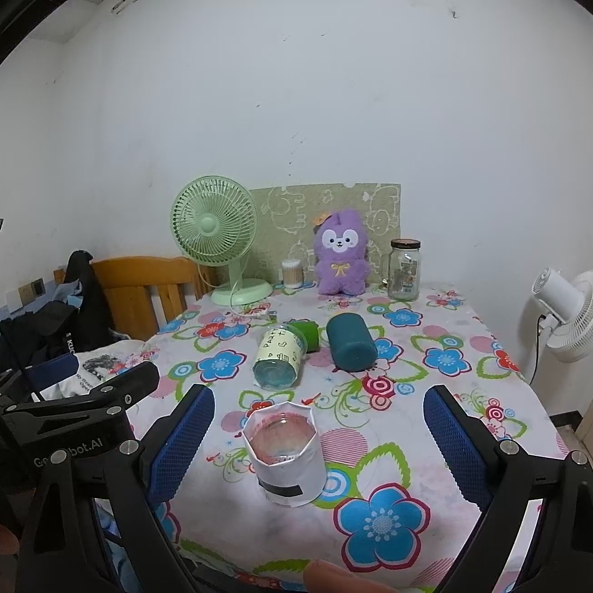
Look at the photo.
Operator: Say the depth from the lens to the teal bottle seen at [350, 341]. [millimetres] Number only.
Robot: 399
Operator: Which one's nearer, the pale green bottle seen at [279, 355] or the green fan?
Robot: pale green bottle
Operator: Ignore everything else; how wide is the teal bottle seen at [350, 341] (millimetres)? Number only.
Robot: 65
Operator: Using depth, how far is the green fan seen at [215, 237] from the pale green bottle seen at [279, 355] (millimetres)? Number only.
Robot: 375
